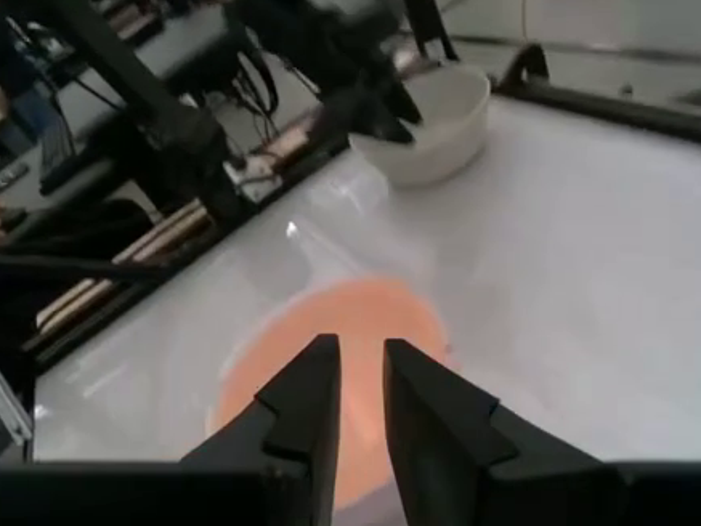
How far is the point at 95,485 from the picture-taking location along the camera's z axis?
0.03m

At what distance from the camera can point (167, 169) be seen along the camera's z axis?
0.67m

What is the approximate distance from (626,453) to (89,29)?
0.65m

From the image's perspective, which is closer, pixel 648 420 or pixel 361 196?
pixel 648 420

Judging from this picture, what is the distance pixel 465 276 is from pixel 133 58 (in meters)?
0.47

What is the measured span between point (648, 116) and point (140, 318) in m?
0.62

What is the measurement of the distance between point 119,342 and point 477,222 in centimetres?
46.3

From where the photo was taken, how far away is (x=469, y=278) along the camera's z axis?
466 millimetres

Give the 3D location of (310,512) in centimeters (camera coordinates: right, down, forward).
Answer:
(-0.5, 3.0, 6.1)

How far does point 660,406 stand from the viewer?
32.5 centimetres

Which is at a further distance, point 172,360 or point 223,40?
point 223,40

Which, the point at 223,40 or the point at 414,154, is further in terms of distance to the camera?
the point at 223,40

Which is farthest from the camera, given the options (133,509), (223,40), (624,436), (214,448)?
(223,40)

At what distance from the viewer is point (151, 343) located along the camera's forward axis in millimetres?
612

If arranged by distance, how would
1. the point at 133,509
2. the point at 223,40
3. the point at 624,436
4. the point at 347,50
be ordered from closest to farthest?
the point at 133,509 < the point at 624,436 < the point at 347,50 < the point at 223,40

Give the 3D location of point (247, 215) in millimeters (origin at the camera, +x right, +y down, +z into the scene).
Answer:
(-146, -67, 724)

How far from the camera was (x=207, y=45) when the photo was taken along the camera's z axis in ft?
3.31

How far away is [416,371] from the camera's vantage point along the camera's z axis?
0.09 m

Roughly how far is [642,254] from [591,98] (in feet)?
0.75

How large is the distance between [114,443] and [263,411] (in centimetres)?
52.1

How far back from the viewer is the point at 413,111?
1.688ft

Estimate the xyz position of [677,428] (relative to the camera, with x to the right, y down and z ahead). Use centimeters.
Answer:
(18.9, 9.6, 31.3)

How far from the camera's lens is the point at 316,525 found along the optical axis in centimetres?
6.7
